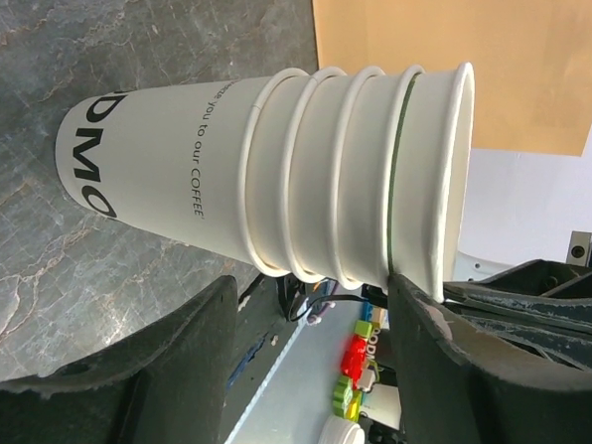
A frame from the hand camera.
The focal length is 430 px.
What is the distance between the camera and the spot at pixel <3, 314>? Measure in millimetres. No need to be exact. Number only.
195

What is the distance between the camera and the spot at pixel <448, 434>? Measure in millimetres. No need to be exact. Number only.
79

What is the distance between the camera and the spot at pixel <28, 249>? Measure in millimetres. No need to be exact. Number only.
201

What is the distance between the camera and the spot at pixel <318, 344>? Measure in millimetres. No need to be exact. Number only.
616

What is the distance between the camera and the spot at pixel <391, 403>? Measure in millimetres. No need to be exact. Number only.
867

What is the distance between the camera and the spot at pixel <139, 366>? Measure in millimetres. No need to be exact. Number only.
74

